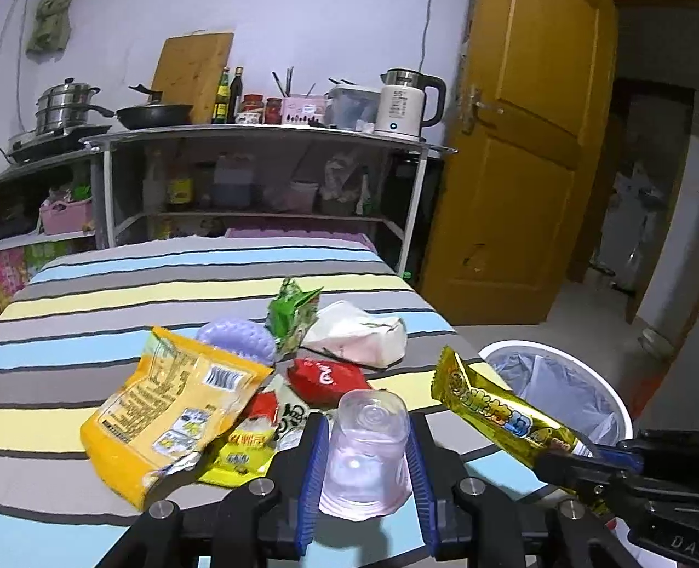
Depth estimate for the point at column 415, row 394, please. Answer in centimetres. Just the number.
27

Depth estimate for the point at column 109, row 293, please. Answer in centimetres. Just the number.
35

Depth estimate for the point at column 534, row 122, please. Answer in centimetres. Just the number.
109

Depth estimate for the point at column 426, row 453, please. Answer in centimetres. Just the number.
9

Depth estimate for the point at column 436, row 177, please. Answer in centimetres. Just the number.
133

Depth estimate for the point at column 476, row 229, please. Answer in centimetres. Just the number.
125

